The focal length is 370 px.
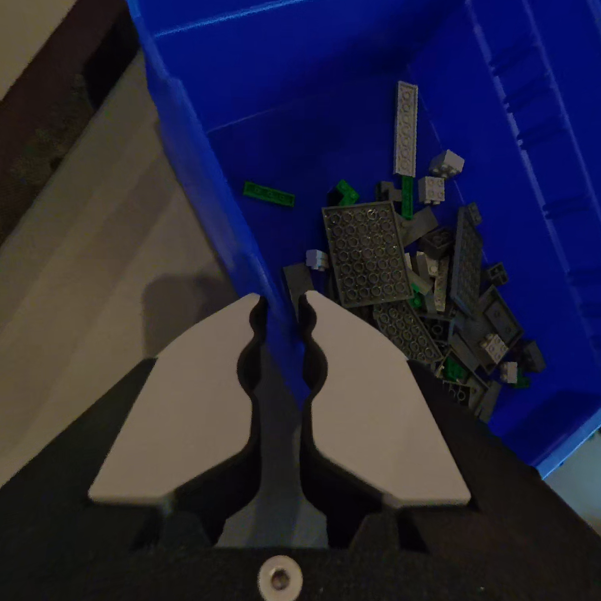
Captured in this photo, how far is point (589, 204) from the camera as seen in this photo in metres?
0.224

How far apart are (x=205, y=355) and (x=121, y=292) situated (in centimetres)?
13.0

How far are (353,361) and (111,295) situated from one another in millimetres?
156

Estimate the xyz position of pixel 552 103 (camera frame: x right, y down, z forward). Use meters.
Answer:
(0.138, -0.107, 0.219)

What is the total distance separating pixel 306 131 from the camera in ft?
0.808

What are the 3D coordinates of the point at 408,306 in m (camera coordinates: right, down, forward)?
(0.068, 0.005, 0.241)

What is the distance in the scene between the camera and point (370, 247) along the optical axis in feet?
0.769

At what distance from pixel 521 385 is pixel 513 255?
0.317 ft

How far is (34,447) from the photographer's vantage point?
6.98 inches

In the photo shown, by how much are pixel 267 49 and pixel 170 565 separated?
0.689 ft

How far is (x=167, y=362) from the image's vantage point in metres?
0.091

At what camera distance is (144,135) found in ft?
0.691

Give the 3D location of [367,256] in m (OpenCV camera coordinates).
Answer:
(0.040, -0.026, 0.233)

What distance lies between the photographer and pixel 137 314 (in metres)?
0.201

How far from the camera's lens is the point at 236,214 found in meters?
0.132

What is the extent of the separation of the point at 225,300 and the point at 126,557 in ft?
0.580

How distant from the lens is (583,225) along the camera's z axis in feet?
0.757
